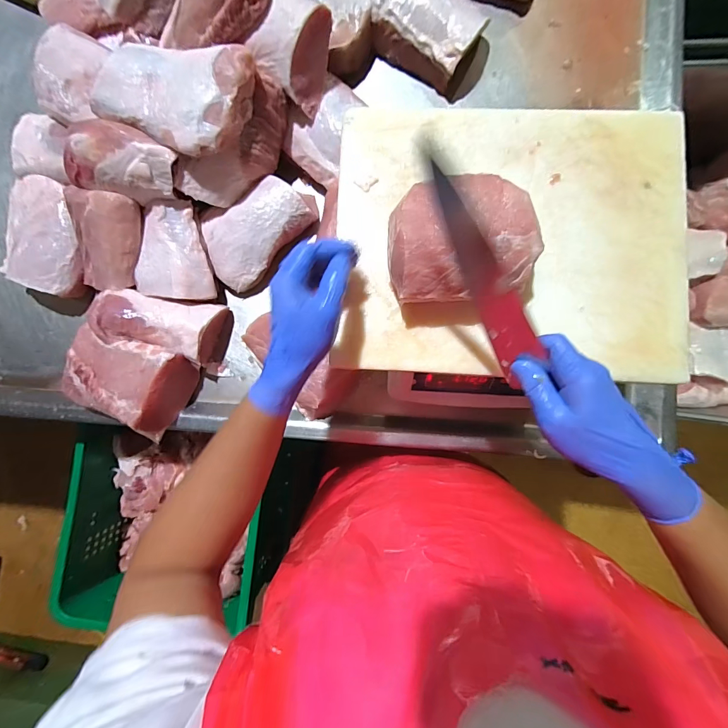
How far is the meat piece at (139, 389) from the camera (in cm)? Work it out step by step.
Endpoints: (69, 349), (186, 405)
Physical size ≈ 19.4 cm
Size in the image = √((186 − 69)² + (405 − 349)²) = 130 px
Focal length ≈ 370 px
Distance from the camera = focal length × physical size ÷ size in the image = 370 × 19.4 ÷ 130 = 55.2 cm
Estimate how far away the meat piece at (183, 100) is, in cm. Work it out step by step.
Endpoints: (89, 100), (252, 100)
Physical size ≈ 20.8 cm
Size in the image = 252 − 89 = 163 px
Distance from the camera = focal length × physical size ÷ size in the image = 370 × 20.8 ÷ 163 = 47.2 cm
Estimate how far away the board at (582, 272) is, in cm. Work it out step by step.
Endpoints: (336, 234), (686, 234)
Physical size ≈ 38.1 cm
Size in the image = 686 − 336 = 350 px
Distance from the camera = focal length × physical size ÷ size in the image = 370 × 38.1 ÷ 350 = 40.3 cm
